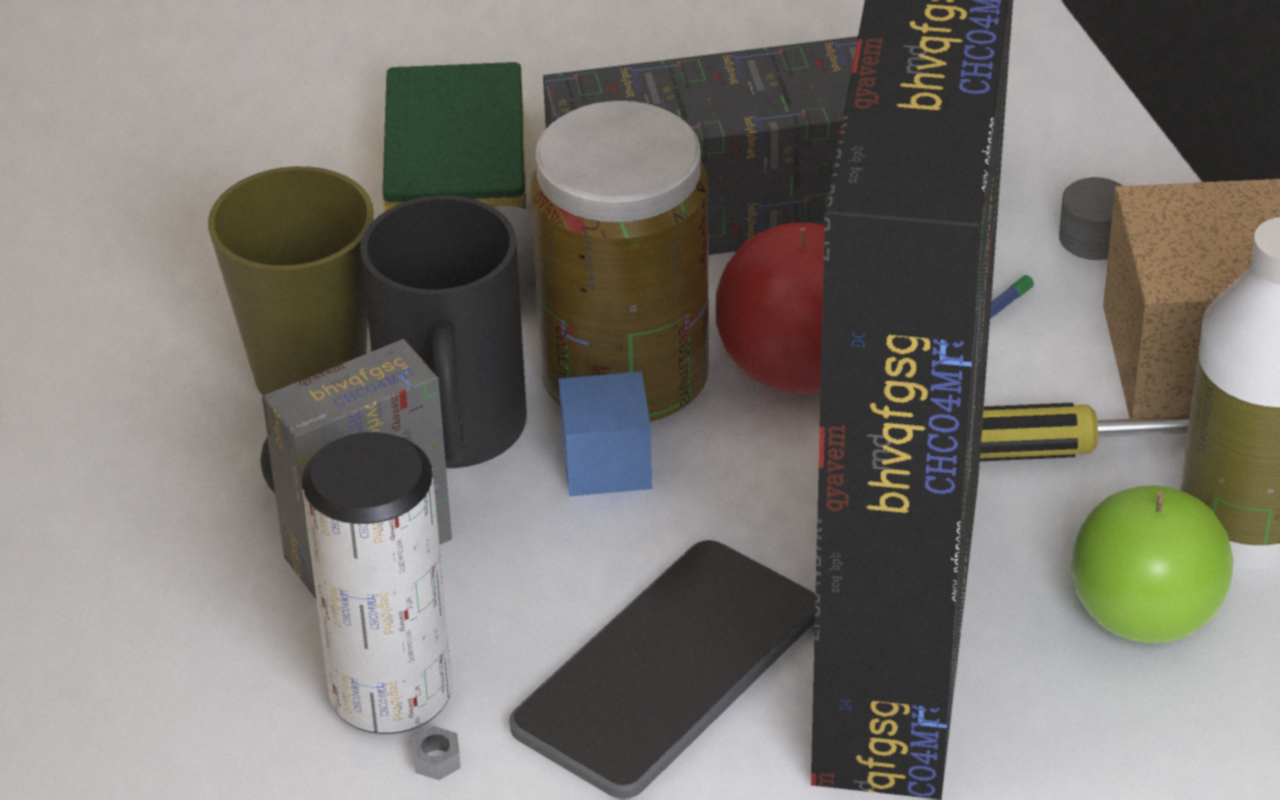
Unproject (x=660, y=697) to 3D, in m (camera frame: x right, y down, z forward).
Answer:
(0.009, 0.127, 1.324)

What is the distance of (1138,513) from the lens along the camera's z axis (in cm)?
132.2

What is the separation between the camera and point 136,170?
1.618 meters

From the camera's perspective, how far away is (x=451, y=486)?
1435 millimetres

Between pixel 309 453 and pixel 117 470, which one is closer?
pixel 309 453

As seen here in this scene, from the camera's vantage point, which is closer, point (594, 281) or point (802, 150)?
point (594, 281)

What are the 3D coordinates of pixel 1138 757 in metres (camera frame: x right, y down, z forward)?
(0.210, 0.151, 1.304)

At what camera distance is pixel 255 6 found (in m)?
1.727

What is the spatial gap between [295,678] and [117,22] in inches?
20.36

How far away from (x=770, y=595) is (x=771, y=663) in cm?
3.6

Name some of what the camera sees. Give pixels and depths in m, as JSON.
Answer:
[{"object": "screwdriver", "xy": [1059, 430], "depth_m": 1.425}, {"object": "mug", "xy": [456, 319], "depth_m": 1.384}]

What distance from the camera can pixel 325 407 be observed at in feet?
4.359

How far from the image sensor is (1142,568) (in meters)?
1.311

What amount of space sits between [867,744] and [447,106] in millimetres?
477

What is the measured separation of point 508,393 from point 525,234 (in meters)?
0.105

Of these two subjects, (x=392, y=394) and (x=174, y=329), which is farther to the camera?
(x=174, y=329)

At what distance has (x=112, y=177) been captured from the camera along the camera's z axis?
161.4 centimetres

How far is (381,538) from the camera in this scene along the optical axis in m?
1.240
